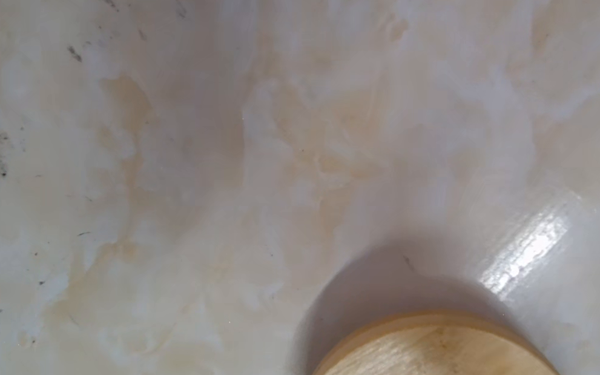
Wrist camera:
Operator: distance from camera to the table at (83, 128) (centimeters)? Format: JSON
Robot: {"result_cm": 16.5}
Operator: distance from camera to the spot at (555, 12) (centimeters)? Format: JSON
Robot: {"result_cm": 12.8}
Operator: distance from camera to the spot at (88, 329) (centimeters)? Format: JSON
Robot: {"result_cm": 17.5}
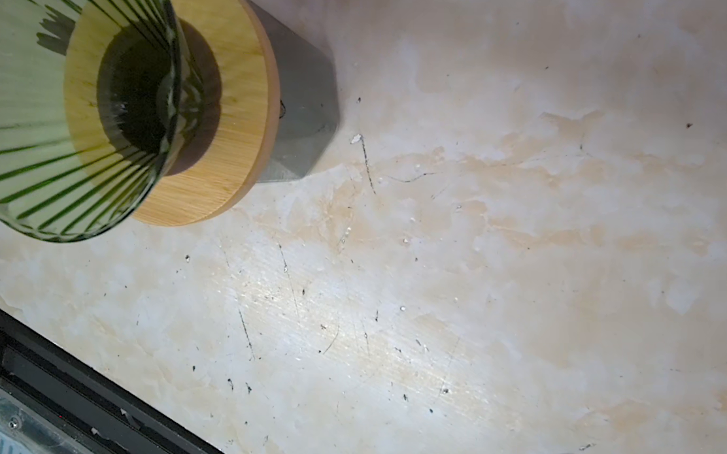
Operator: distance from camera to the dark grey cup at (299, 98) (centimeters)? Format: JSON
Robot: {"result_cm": 27.3}
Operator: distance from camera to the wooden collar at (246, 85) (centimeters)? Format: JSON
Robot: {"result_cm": 16.7}
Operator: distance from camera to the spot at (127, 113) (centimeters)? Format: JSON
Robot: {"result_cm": 18.6}
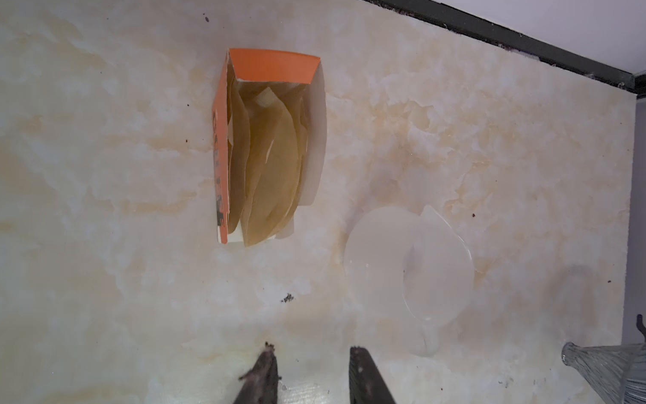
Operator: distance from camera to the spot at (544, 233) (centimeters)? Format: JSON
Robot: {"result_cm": 41.5}
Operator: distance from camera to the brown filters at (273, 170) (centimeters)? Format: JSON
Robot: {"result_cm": 18.2}
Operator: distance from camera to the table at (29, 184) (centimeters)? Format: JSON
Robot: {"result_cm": 20.4}
